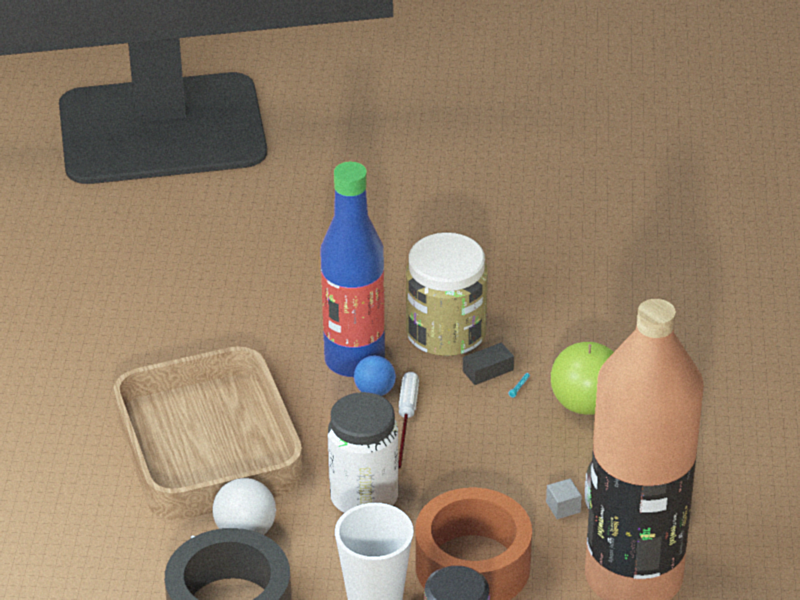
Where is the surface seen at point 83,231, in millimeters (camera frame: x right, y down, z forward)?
(-332, -72, 2503)

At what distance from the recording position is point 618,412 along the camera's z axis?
196.0 centimetres

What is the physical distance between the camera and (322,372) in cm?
233.6

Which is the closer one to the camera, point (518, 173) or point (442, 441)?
point (442, 441)

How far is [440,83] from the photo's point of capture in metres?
2.699

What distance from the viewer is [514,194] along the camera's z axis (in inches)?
100.24

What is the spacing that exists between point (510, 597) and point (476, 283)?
343 mm

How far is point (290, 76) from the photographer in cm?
271.1

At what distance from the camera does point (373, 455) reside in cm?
213.1

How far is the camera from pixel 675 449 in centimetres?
197.9

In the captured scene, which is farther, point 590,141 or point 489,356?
point 590,141

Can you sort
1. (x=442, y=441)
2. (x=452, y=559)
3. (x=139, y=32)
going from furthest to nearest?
(x=139, y=32)
(x=442, y=441)
(x=452, y=559)

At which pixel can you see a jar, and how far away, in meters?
(363, 451), 2.127 meters

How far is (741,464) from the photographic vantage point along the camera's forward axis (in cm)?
223.7

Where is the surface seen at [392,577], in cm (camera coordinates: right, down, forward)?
(-0.6, 23.9, 205.1)

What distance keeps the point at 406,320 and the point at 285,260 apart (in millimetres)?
174

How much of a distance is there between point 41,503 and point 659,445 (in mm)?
597

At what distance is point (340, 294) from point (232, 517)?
25.7 centimetres

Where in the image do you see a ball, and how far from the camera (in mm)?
(374, 375), 2282 mm
